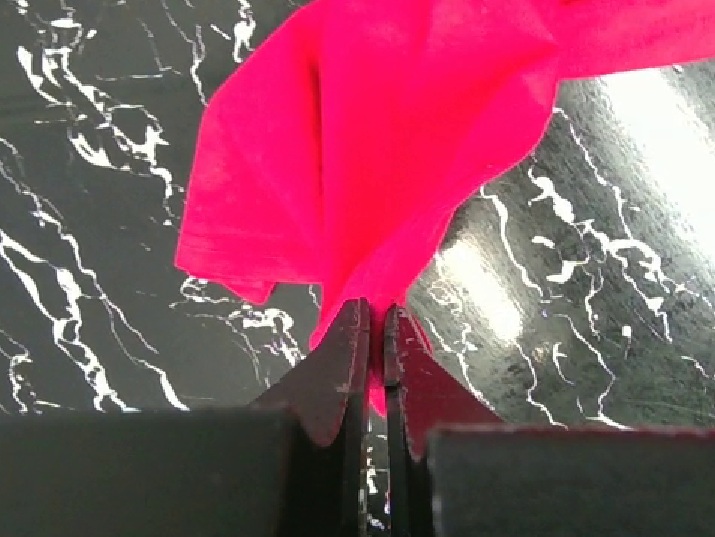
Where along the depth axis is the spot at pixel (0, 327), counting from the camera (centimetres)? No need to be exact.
The depth is 40 centimetres.

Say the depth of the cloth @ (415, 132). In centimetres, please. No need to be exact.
It's roughly 26 centimetres from the lens.

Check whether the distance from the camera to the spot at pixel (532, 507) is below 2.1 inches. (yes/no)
Yes.

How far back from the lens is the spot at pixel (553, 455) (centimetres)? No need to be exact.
The depth is 4 centimetres.

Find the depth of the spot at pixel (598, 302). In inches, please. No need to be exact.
12 inches.

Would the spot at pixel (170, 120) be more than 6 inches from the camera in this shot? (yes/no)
Yes.

